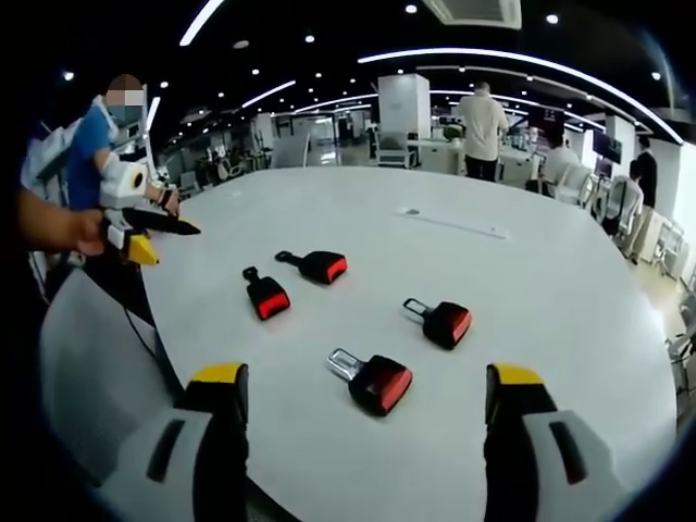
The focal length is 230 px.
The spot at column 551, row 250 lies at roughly 15.4 in from the camera.
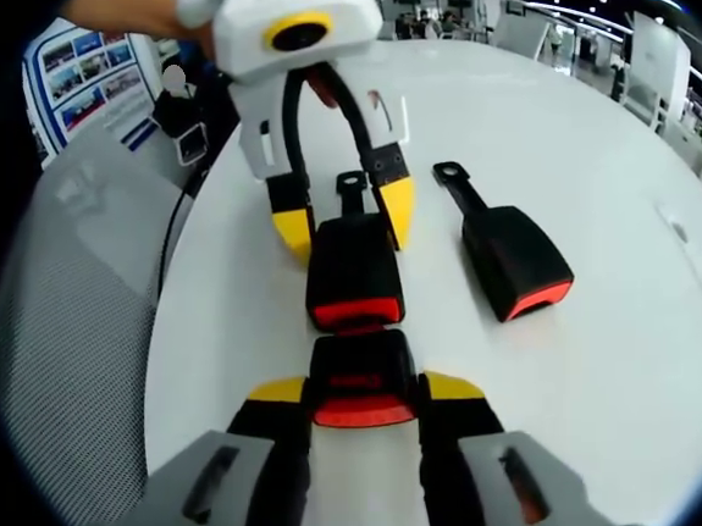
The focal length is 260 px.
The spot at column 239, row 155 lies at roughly 12.8 in from the camera.
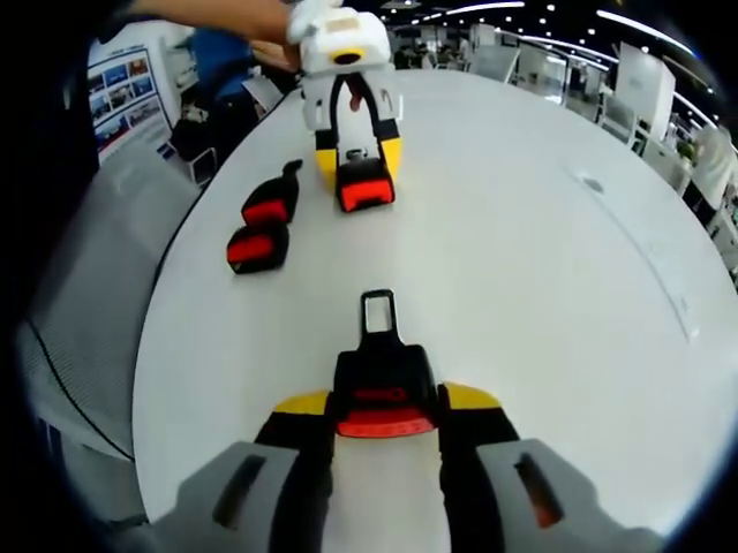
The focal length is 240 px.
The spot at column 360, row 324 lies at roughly 6.0 in from the camera.
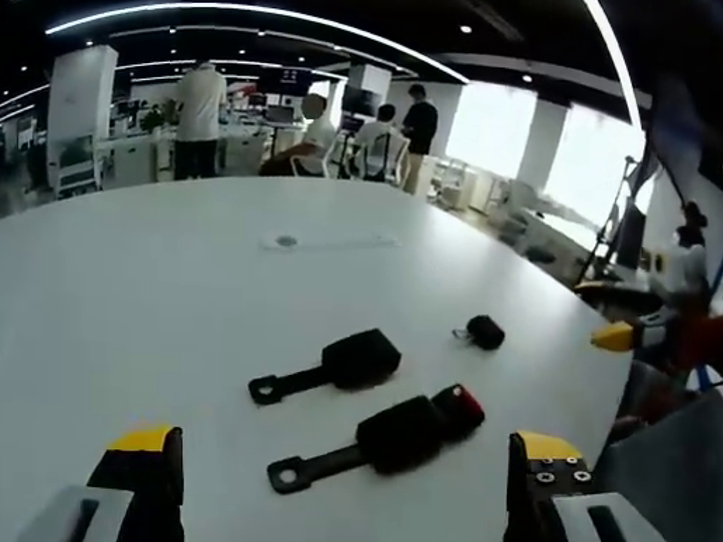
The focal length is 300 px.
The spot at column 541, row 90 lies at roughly 131.0 in from the camera.
